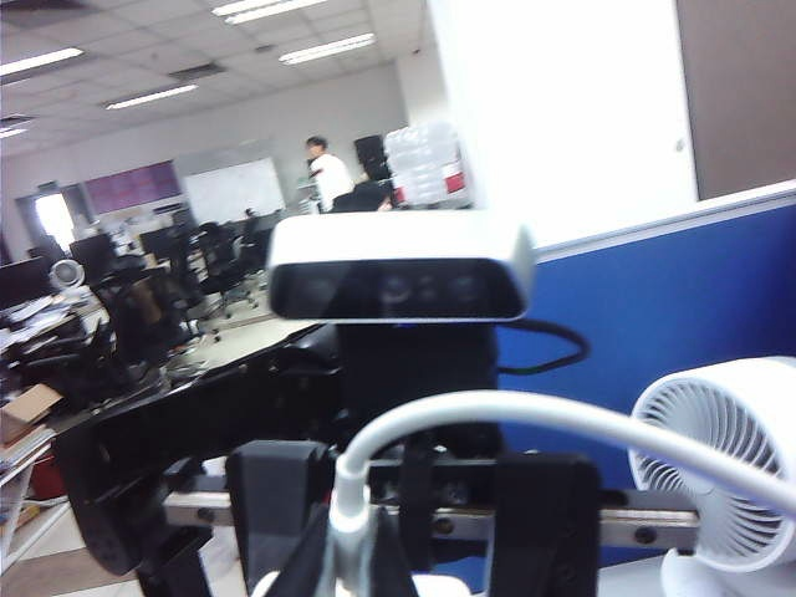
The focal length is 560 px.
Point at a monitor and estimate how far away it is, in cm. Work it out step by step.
Location: (23, 279)
Endpoints: (17, 263), (27, 300)
Span in pixels = √((27 − 17)² + (300 − 263)²) = 38 px
True span ≈ 25.9 cm
Distance from the camera = focal length × true span / span in pixels = 560 × 25.9 / 38 = 381.7 cm
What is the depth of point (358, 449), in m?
0.10
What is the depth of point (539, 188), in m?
2.06
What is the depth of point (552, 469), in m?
0.16
